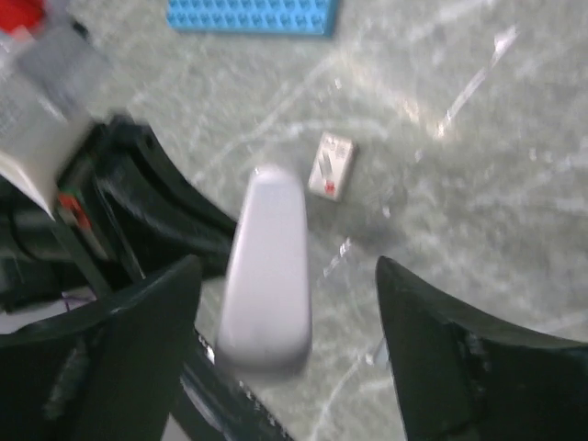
does the blue studded plate located at x=297, y=17 fall within 10 cm of gripper tips
Answer yes or no.
no

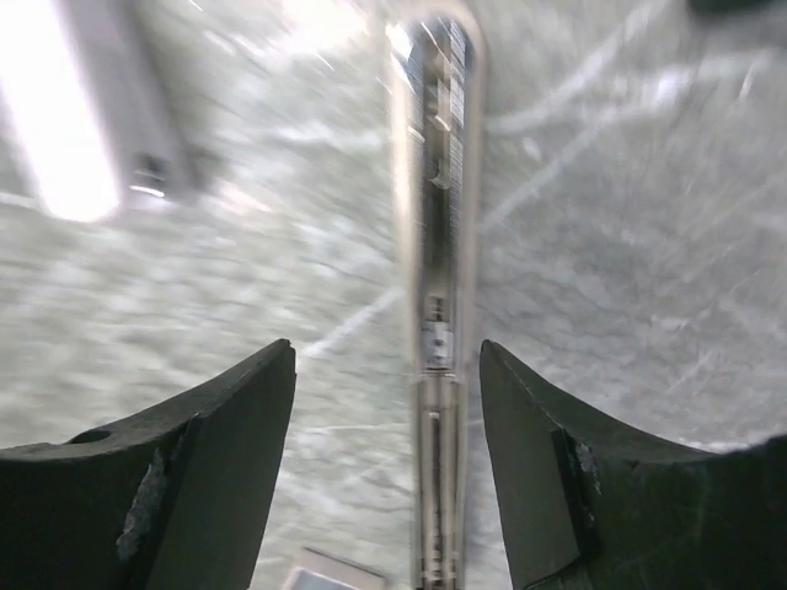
does the silvery metal rail located at x=438, y=55 fall within 7 cm of gripper tips
Answer yes or no.
no

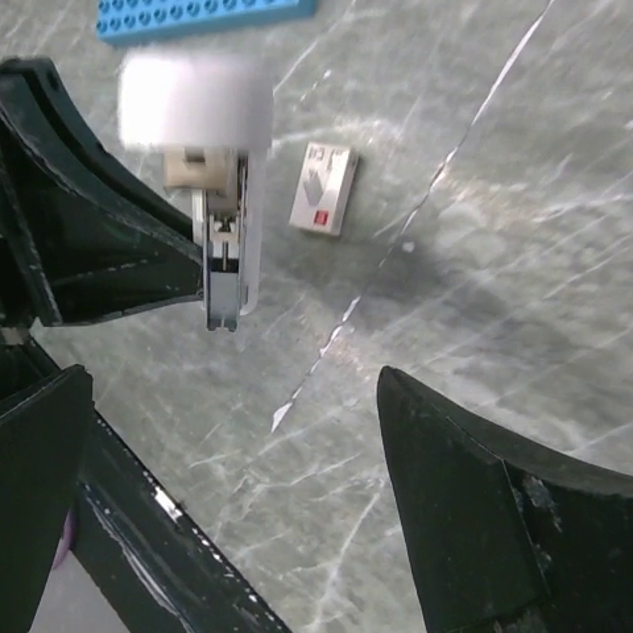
does the box located at x=329, y=168 fall within 12 cm of gripper tips
Answer yes or no.
no

